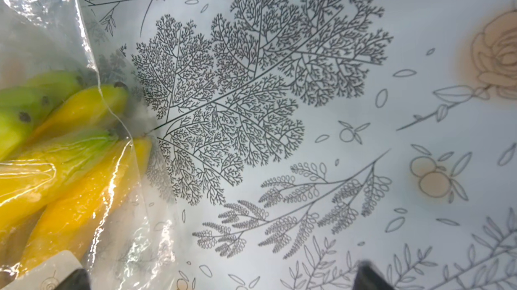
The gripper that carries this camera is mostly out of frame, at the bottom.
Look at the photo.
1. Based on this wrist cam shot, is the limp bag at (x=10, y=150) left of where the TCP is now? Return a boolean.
true
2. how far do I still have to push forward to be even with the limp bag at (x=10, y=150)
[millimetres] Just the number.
58
